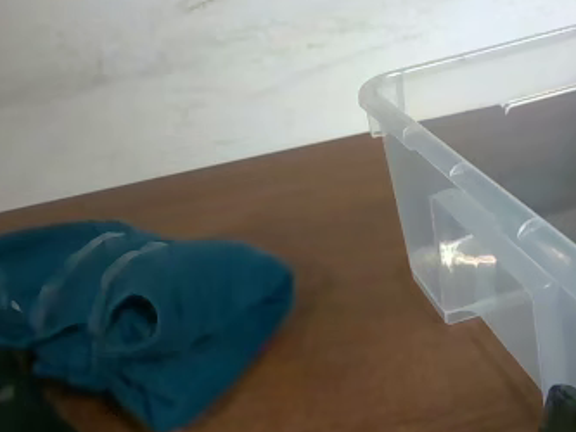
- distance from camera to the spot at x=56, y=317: 0.355 m.
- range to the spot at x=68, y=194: 0.633 m.
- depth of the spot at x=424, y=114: 0.362 m.
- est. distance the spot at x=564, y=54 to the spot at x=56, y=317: 0.364 m.
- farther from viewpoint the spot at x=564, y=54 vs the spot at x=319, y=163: The spot at x=319, y=163.
